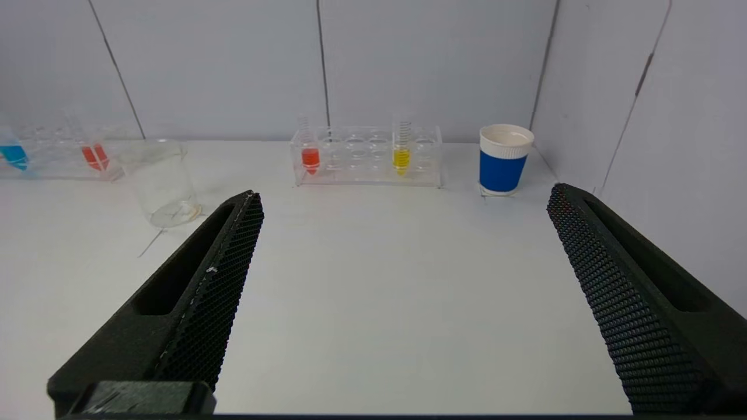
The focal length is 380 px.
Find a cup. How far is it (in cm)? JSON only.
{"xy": [506, 139], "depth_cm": 58.0}
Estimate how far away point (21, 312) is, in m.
0.42
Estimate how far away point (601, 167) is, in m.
0.48
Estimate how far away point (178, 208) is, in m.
0.53
